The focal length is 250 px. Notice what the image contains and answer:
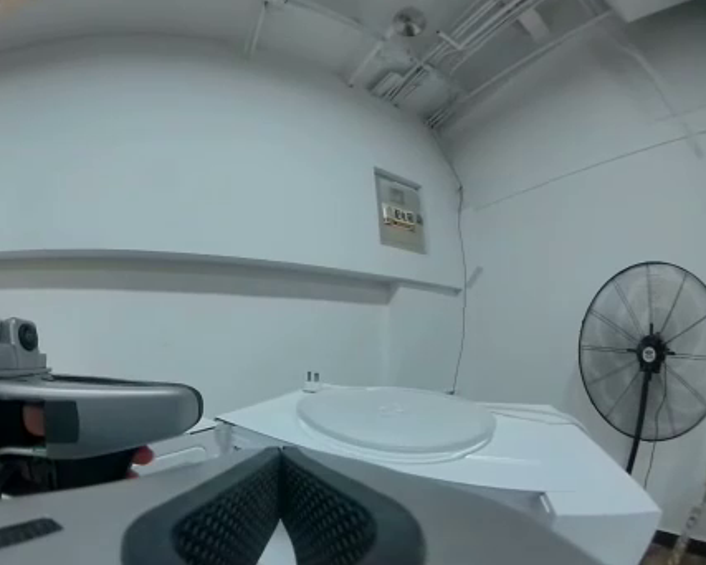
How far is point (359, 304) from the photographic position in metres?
1.587

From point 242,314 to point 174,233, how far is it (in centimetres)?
51.4

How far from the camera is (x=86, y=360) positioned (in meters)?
0.679

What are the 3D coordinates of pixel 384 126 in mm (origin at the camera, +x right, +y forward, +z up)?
(284, 1873, 1200)

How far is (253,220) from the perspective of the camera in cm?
115.8

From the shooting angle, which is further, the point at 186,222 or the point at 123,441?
the point at 186,222

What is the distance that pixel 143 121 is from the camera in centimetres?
91.1

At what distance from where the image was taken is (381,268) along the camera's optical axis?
1.552 m

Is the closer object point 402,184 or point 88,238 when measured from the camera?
point 88,238

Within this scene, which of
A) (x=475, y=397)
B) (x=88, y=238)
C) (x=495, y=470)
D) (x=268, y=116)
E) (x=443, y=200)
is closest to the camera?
(x=495, y=470)

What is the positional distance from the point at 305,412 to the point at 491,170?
228.4 centimetres

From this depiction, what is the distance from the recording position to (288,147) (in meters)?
1.354

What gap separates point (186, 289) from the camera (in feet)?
3.365

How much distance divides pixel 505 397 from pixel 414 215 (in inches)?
54.74

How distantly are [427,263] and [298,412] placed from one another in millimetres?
1649

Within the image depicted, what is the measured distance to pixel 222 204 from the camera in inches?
42.65

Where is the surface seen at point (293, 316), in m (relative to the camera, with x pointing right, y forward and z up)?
(-0.319, 1.320, -0.181)

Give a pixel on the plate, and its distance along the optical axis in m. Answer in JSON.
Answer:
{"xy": [395, 422], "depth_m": 0.286}
